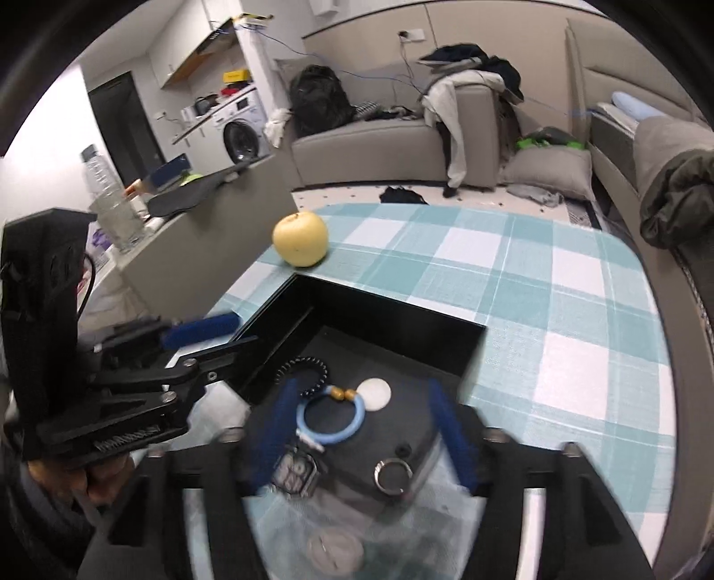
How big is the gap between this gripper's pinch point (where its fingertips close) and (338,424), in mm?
102

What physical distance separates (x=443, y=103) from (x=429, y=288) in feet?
3.334

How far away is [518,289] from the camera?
0.263m

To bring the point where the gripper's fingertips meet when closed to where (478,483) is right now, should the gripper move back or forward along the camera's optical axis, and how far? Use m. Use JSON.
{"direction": "back", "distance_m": 0.068}

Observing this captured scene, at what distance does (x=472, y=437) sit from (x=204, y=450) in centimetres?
8.5

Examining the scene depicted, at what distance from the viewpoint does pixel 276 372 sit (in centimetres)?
24.9

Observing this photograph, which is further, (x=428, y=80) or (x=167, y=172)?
(x=428, y=80)

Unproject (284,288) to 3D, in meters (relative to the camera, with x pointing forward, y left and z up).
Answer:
(0.236, 0.072, 0.018)

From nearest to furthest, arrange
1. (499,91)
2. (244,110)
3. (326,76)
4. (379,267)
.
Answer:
1. (379,267)
2. (499,91)
3. (326,76)
4. (244,110)

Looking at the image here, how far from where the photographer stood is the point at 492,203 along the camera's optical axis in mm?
1056

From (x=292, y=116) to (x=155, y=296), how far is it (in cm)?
150.4

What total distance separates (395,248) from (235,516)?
35.0 centimetres

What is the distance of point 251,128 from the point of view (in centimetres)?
159.6

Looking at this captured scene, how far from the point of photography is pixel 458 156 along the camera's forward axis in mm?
1001

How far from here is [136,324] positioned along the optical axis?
6.05 inches

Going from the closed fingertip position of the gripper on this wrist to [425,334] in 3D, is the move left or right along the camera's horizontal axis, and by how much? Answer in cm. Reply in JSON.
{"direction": "right", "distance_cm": 4.4}

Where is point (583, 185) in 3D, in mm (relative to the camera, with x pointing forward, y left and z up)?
(830, -960, 545)

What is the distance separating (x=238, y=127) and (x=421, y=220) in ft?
6.682

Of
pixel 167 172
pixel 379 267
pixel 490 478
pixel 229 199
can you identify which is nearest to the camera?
pixel 490 478

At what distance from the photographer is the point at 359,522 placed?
153 millimetres

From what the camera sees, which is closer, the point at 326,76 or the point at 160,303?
the point at 160,303

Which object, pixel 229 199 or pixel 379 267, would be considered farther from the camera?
pixel 229 199

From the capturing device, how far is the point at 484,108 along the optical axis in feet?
2.747

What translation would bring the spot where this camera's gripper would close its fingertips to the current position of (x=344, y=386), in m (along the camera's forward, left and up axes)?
(0.106, 0.020, -0.031)

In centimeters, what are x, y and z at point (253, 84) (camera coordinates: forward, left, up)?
(134.2, 79.5, 159.1)

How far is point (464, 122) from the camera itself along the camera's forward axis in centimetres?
90.7
